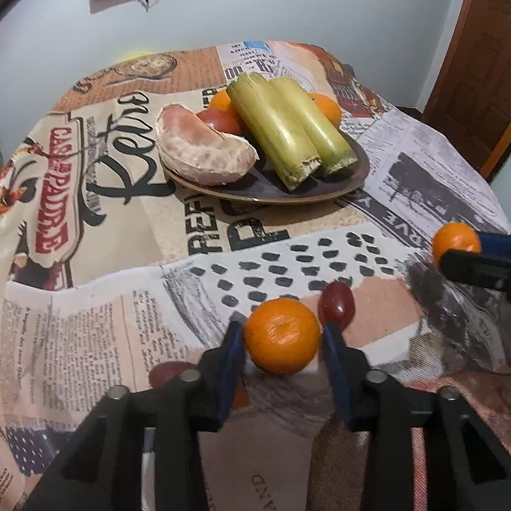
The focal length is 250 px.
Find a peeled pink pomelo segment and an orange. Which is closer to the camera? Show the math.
Peeled pink pomelo segment: at (205, 156), depth: about 15.7 cm
Orange: at (280, 332), depth: about 10.6 cm
Comparison: 10.6 < 15.7
Closer to the camera: orange
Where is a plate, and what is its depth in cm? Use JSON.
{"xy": [260, 185], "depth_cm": 18.7}
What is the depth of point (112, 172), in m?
0.190
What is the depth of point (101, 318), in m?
0.124
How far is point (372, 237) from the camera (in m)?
0.182
